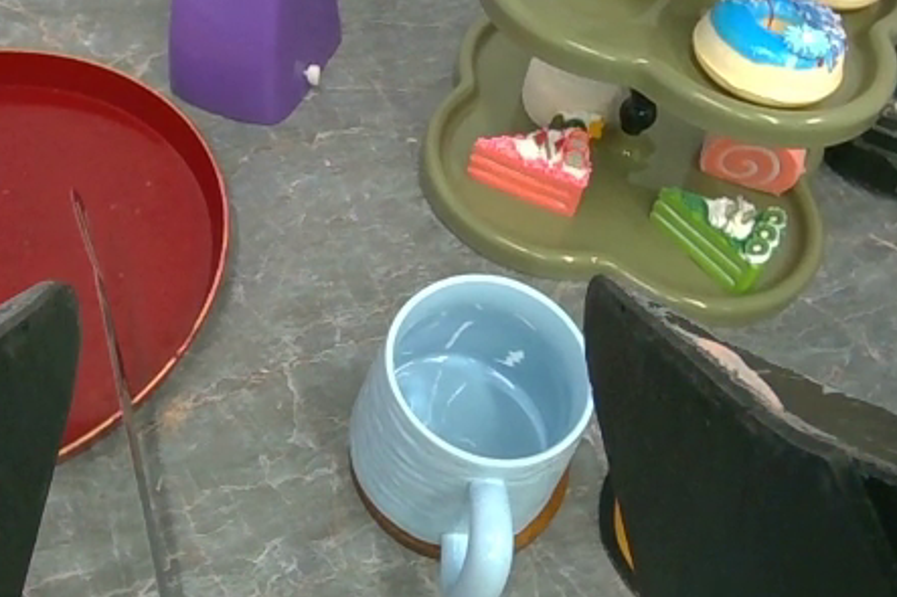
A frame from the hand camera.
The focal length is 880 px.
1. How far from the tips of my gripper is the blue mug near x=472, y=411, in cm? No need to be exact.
My estimate: 31cm.
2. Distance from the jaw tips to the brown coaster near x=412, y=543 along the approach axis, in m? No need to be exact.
About 0.05m, forward only.
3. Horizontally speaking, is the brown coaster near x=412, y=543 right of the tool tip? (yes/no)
Yes
